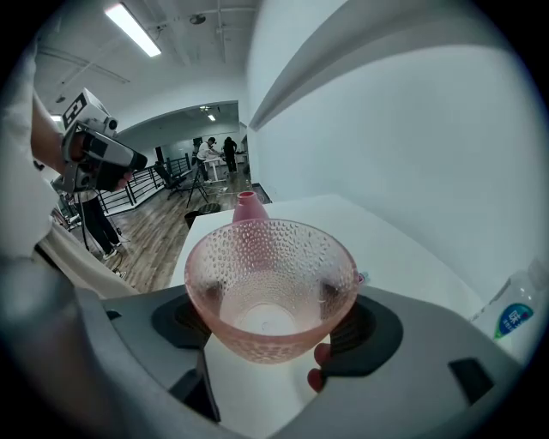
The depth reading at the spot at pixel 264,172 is 247.7 centimeters.
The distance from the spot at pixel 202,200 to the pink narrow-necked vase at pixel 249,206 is 301.3 centimeters.
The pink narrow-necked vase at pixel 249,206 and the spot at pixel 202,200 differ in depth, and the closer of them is the pink narrow-necked vase at pixel 249,206.
